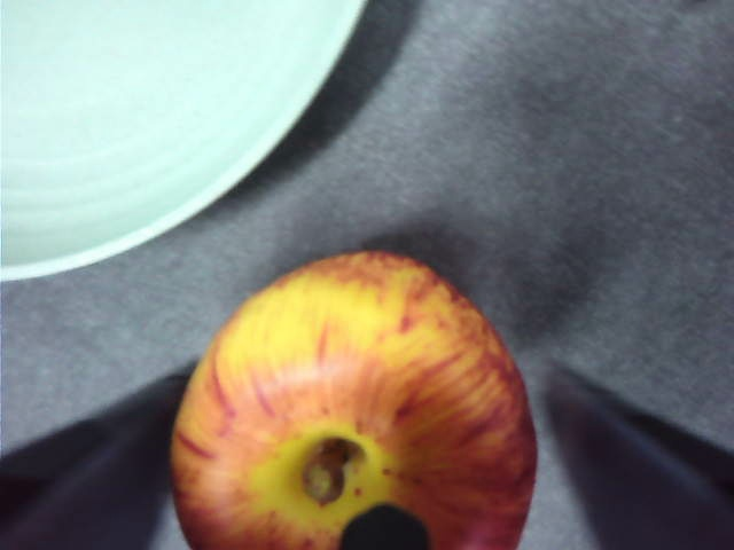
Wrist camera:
For the fingers to point straight at the plate at pixel (126, 114), how much horizontal and vertical travel is needed?
left by 67 mm / up by 62 mm
Tell me how far into the scene the plate at pixel (126, 114) sits, measured from the camera.
140 mm
How far left/right must the TCP travel to sit in line with the apple at pixel (357, 379)?
left by 3 mm
